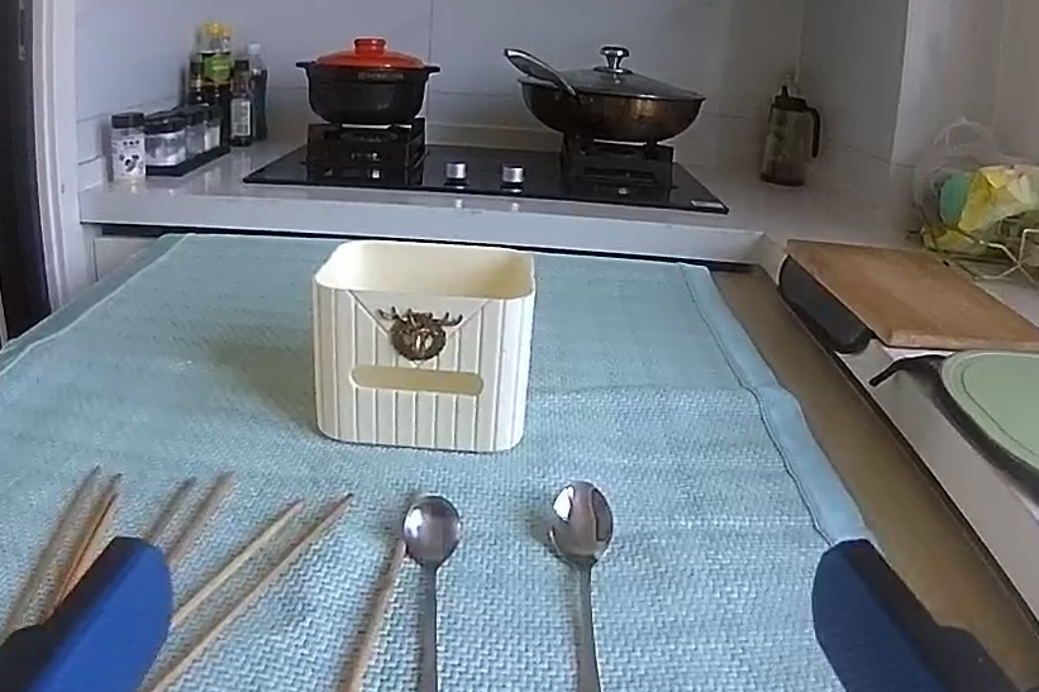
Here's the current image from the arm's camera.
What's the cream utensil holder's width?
156 millimeters.
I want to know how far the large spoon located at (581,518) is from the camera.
479 millimeters.
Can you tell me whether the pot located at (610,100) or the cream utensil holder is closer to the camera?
The cream utensil holder.
